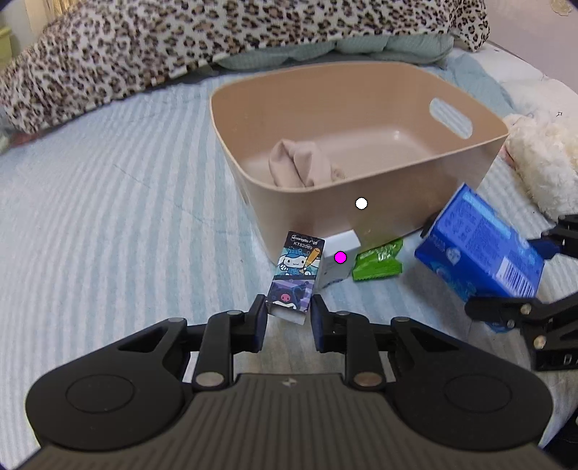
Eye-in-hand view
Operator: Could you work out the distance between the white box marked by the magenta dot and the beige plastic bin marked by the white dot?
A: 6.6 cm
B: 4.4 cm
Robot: B
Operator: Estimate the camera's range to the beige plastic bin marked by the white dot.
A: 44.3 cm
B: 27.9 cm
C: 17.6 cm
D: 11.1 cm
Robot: C
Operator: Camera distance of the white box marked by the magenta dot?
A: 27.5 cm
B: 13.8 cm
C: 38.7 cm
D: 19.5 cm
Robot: D
